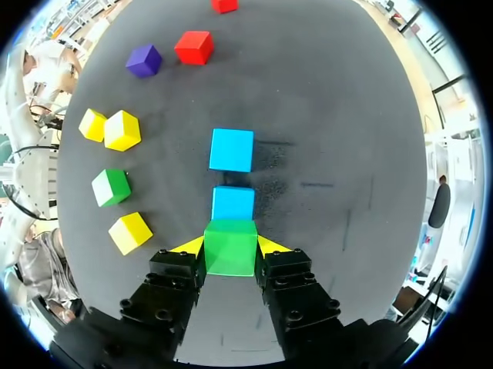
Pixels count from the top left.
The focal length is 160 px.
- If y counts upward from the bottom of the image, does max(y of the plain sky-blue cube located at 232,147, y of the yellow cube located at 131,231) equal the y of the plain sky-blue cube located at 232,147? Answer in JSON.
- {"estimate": "yes"}
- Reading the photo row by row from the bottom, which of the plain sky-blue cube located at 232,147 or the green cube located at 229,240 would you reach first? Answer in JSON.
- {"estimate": "the green cube"}
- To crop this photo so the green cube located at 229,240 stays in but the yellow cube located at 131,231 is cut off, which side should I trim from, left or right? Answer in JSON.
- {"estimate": "left"}
